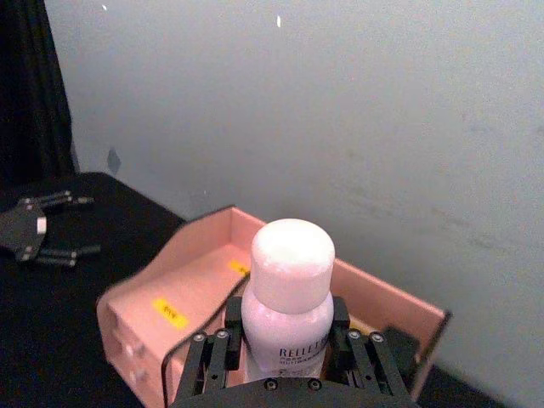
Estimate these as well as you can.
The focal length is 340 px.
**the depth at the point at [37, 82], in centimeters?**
82.6 centimeters.

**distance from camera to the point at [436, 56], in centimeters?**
32.0 centimeters.

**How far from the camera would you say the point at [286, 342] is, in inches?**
5.3 inches.

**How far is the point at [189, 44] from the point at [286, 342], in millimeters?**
520 millimeters.

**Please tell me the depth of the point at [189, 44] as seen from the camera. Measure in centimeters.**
53.0 centimeters.

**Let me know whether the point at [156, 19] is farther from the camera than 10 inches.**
Yes.

